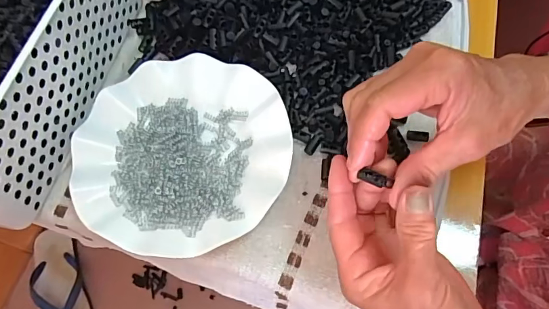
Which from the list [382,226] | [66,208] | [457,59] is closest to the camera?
[457,59]

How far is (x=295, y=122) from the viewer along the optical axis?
1.236 ft

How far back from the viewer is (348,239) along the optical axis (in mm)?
280

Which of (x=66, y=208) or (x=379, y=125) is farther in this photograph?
(x=66, y=208)

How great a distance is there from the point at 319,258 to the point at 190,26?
0.25m

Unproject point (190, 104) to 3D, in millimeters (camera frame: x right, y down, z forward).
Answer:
(-79, -47, 389)

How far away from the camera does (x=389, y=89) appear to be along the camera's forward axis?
9.95 inches

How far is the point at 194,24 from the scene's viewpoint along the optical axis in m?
0.39

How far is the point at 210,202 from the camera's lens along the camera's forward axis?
1.123 ft

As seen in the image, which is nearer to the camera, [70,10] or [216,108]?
[70,10]

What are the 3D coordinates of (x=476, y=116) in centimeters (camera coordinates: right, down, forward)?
(12.2, -2.3, 25.0)

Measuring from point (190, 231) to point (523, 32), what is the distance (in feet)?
2.96

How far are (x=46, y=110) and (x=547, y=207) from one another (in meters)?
0.41

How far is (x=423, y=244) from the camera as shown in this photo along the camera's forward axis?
9.81 inches

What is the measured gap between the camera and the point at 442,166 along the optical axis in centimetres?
26.1

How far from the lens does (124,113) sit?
0.38m

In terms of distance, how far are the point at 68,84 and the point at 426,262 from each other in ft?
1.01

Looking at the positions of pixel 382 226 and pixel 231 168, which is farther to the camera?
pixel 231 168

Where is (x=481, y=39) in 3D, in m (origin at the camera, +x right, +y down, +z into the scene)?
(0.317, -0.176, 0.634)

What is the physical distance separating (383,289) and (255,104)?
0.632 ft

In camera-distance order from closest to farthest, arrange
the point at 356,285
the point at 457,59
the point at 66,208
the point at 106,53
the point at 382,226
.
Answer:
the point at 457,59
the point at 356,285
the point at 382,226
the point at 66,208
the point at 106,53

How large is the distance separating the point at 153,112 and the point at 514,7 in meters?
0.85

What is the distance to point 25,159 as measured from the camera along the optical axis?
0.32 m
